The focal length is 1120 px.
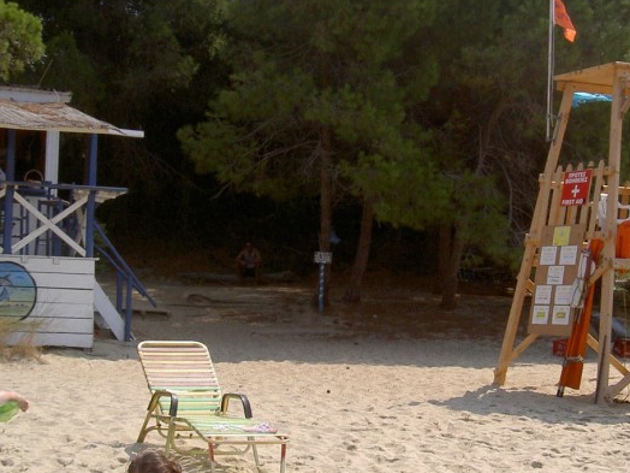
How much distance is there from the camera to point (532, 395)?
434 inches

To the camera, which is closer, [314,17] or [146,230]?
[314,17]

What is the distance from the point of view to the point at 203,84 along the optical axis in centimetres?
2322

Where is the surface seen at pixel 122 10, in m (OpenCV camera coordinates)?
(-3.76, -4.42, 22.27)

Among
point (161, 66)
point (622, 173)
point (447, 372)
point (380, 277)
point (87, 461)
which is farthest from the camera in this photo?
point (380, 277)

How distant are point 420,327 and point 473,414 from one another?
9.34 meters

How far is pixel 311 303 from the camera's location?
20163 mm

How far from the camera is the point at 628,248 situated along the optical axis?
35.2 ft

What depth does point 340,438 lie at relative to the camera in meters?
8.08

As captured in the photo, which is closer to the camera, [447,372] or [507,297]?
[447,372]

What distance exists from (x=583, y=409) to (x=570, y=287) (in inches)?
50.2

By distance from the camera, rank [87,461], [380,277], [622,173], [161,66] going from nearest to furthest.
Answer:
[87,461] < [622,173] < [161,66] < [380,277]

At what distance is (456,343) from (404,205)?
232 centimetres

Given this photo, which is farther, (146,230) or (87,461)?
(146,230)

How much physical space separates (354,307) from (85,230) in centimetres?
733

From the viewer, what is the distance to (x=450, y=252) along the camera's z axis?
21.7 metres

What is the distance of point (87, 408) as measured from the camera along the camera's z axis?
893cm

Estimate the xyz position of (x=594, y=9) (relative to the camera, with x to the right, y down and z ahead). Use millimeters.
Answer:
(4302, -3503, 17037)

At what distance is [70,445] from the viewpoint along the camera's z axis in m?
7.36

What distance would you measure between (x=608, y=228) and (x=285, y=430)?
4094mm

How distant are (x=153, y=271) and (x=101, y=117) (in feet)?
12.4

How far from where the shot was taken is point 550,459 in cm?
753

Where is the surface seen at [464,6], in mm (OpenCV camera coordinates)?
(2423, -3718, 18046)
